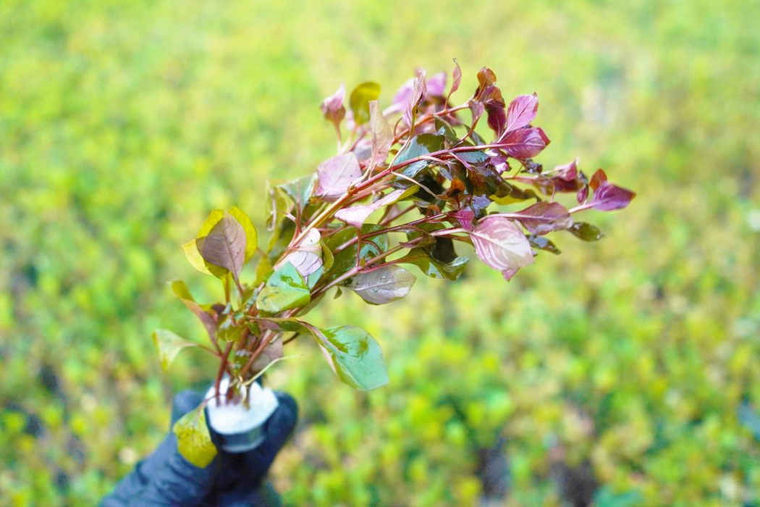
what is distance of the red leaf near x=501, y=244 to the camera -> Roughly 232 millimetres from the viewpoint.
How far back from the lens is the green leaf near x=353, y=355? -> Around 253 millimetres.
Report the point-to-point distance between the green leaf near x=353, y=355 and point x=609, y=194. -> Approximately 114 millimetres.
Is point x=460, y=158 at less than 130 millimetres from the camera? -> Nope.
